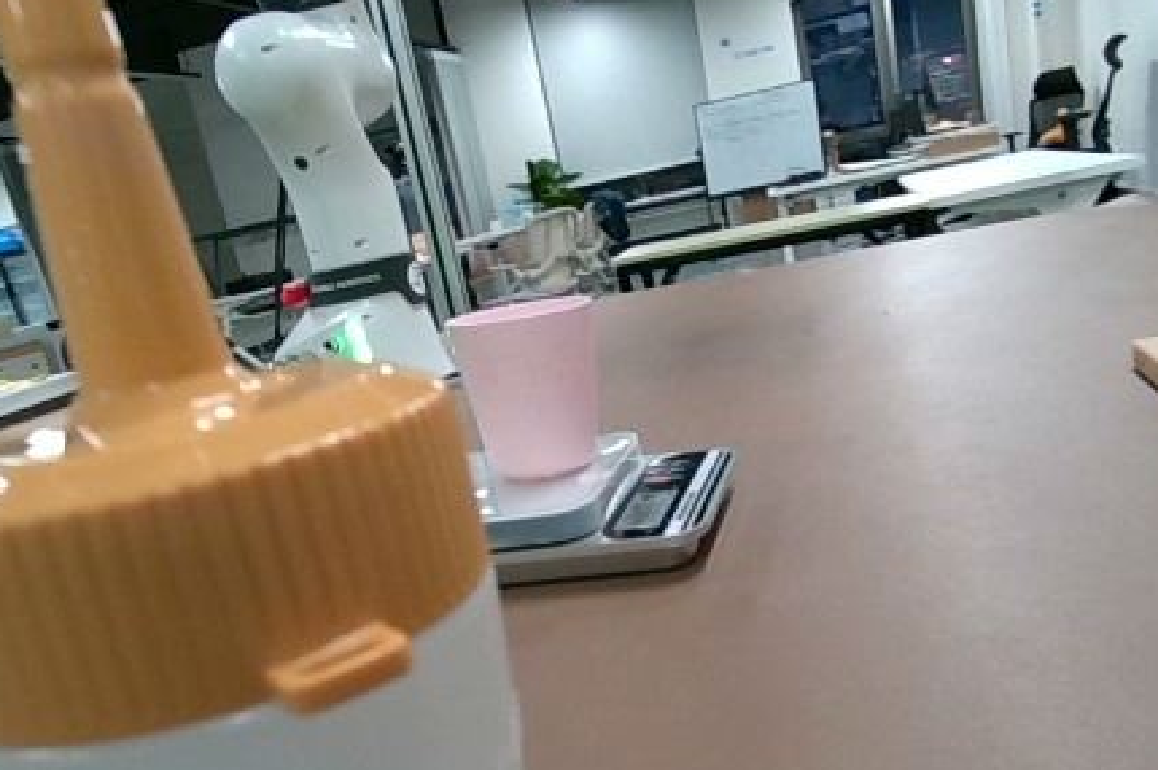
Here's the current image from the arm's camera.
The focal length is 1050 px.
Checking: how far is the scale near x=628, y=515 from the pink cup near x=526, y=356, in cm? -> My estimate is 9 cm.
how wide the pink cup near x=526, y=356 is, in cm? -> 6 cm or so.
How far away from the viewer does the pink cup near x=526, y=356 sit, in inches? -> Approximately 20 in.
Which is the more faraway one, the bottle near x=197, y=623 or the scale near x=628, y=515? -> I'd go with the scale.
